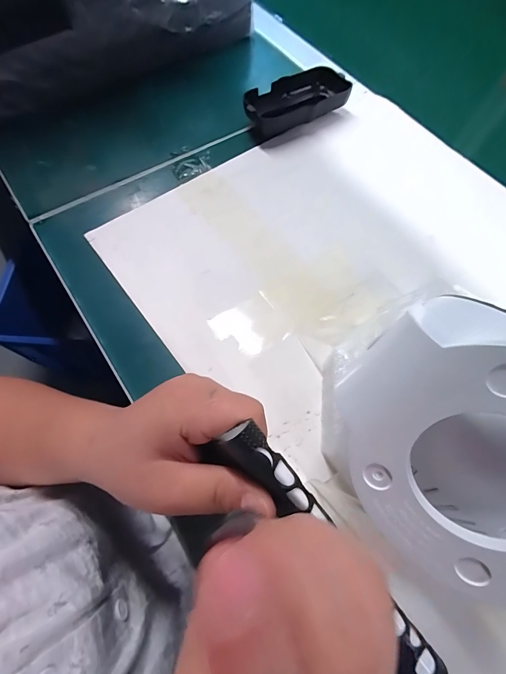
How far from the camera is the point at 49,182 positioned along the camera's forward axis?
0.467 metres

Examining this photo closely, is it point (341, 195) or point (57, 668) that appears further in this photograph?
point (341, 195)

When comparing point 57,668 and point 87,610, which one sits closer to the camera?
point 57,668

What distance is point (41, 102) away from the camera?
34.8cm

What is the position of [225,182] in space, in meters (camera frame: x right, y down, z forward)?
(-0.026, -0.150, 0.318)

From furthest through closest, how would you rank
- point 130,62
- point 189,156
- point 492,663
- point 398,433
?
point 130,62
point 189,156
point 492,663
point 398,433

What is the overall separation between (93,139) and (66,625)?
49.9 centimetres

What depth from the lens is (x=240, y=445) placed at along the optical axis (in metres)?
0.132

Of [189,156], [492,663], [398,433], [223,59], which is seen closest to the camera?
[398,433]

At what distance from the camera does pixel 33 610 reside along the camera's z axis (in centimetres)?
16.8

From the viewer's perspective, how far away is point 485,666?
0.181m

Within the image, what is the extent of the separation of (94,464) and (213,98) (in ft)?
1.572

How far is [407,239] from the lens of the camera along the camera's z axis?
353 mm

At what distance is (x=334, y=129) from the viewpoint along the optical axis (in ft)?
1.104

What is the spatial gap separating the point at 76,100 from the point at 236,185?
0.221 metres

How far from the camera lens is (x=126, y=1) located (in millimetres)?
321

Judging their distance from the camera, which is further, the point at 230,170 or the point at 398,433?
the point at 230,170

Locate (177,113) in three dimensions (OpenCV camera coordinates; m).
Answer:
(-0.103, -0.306, 0.450)

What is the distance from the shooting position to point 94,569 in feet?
0.683

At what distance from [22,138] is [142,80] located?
15.6cm

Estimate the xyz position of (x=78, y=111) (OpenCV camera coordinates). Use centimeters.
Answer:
(-20.3, -26.4, 38.4)

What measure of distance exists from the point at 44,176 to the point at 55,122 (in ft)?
0.327

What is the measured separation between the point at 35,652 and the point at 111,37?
0.495m
